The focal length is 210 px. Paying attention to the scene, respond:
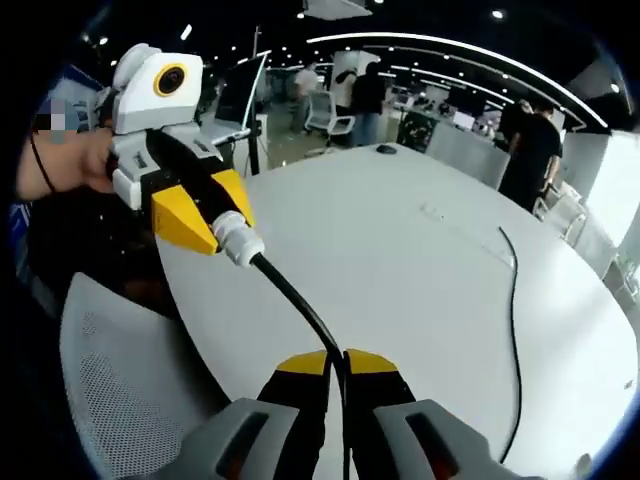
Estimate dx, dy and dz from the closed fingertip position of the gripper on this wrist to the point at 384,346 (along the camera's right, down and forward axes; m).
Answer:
(0.070, 0.070, 0.132)

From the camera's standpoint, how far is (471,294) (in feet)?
1.07

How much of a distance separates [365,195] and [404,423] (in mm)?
551

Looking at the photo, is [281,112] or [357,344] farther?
[281,112]

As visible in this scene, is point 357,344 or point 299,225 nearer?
point 357,344

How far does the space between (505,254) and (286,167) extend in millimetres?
722

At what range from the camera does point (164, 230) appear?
0.308ft

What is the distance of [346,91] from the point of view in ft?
8.45

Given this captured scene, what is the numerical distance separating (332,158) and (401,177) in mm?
270

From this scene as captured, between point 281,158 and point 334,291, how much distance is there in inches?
109.75

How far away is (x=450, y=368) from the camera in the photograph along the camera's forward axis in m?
0.23

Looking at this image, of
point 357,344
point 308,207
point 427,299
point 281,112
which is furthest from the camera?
point 281,112

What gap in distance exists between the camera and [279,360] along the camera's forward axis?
235 mm

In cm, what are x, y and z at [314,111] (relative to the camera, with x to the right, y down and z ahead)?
(-18.6, -173.9, 227.7)

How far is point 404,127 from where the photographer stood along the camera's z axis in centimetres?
237.8

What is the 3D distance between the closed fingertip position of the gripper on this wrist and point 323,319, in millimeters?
164

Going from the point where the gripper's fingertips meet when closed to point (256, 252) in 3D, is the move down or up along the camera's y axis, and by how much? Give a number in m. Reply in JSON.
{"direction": "up", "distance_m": 0.060}

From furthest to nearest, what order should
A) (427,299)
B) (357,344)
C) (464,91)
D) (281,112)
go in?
1. (281,112)
2. (464,91)
3. (427,299)
4. (357,344)

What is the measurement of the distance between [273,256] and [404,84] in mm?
4870

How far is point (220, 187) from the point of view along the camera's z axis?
0.12m

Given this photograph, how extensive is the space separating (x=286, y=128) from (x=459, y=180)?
3.96 metres

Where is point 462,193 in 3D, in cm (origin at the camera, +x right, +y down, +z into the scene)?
(50.1, -20.8, 66.5)

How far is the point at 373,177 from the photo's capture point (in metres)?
0.65

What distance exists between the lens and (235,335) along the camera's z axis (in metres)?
0.25

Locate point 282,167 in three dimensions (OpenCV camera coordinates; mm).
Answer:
(-157, -274, 665)

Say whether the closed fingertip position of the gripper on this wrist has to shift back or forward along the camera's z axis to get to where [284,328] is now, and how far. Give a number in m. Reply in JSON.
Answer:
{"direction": "forward", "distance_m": 0.144}

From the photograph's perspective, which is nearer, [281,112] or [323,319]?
[323,319]
